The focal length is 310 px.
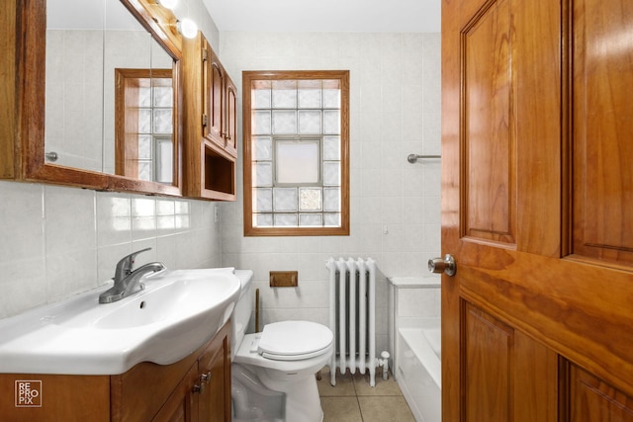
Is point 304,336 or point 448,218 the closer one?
point 448,218

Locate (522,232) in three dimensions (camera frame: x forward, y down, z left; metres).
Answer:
(0.60, 0.04, -0.41)

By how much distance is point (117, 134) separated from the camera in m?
1.01

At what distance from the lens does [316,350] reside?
5.08 ft

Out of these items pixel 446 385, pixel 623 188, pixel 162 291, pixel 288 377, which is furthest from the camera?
pixel 288 377

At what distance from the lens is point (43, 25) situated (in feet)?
2.21

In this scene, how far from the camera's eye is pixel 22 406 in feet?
1.82

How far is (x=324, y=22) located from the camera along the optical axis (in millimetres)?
2119

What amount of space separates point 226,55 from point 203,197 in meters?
1.28

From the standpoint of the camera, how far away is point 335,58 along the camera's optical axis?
7.31 feet

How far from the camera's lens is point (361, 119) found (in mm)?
2229

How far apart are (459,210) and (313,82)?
1.78 m

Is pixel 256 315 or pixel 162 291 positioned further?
pixel 256 315

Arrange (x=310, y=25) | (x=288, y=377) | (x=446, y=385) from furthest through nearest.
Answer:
(x=310, y=25)
(x=288, y=377)
(x=446, y=385)

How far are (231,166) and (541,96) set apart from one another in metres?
1.76

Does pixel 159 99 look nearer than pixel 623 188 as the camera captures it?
No

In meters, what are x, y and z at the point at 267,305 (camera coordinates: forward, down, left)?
(2.22, 0.69, 0.36)

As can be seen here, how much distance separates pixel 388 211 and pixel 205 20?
1.75 m

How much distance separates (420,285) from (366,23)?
1.85 m

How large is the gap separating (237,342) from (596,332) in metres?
1.51

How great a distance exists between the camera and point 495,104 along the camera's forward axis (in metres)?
0.70

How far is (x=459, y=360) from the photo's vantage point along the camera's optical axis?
2.73 feet

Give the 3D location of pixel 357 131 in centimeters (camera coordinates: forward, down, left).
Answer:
(223, -58, -30)
